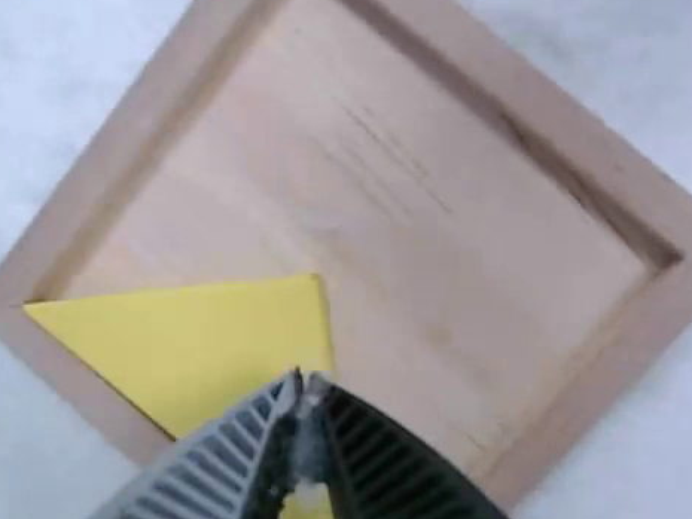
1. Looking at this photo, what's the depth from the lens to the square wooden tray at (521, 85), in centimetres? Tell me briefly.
13.3 cm.
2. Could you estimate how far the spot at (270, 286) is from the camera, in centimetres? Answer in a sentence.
The spot at (270, 286) sits about 13.8 cm away.
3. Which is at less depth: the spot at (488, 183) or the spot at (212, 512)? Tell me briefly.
Looks like the spot at (212, 512).
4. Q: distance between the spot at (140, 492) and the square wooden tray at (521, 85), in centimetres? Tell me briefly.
10.0 cm
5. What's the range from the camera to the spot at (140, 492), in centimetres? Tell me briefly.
About 9.7 cm.
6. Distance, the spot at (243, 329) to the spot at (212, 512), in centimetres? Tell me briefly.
About 5.0 cm.
